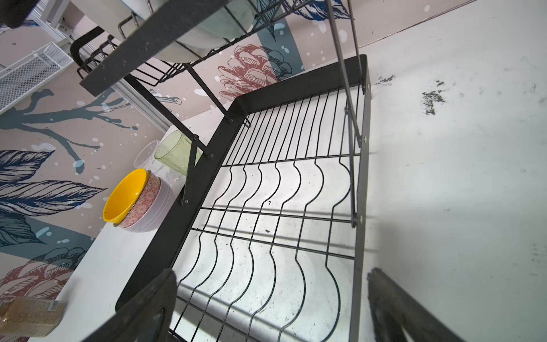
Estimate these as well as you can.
- how much further is pixel (386, 119) than pixel (332, 315) from the cam
Give it in mm. Format: JSON
- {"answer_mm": 102}
- Find a green tumbler. Give the pixel, then the depth in mm. Format: JSON
- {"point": [174, 151], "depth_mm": 411}
